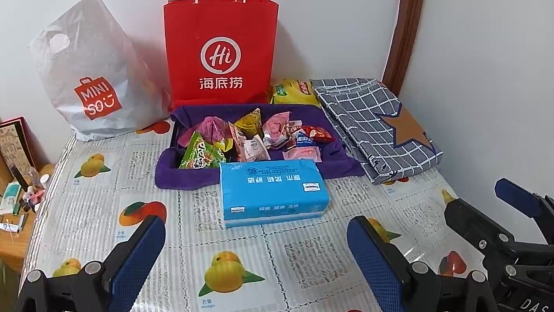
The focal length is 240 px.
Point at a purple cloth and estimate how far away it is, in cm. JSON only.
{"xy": [336, 164], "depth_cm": 41.9}
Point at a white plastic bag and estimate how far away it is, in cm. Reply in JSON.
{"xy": [93, 75], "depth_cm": 36.5}
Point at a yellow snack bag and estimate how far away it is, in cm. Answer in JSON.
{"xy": [291, 91], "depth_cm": 59.6}
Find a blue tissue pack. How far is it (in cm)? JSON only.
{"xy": [267, 191], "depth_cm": 32.9}
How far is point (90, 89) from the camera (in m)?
0.39
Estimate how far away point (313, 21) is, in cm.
57.4
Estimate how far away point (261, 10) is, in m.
0.41
